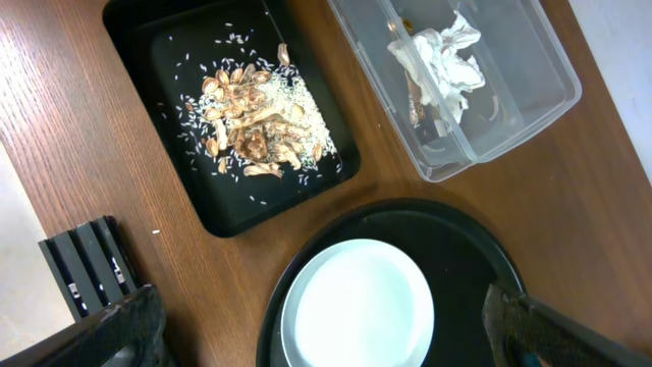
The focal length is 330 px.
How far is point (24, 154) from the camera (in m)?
0.33
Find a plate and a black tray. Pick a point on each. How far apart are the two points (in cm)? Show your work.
Plate: at (359, 309), depth ≈ 39.7 cm
Black tray: at (141, 20), depth ≈ 36.3 cm
Gap across the image ≈ 41.2 cm
Depth gap = 39.7 − 36.3 = 3.4 cm
Distance = √(gap across the image² + depth gap²) = √(41.2² + 3.4²) = 41.3 cm
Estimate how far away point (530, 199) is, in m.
0.49
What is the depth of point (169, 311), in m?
0.35
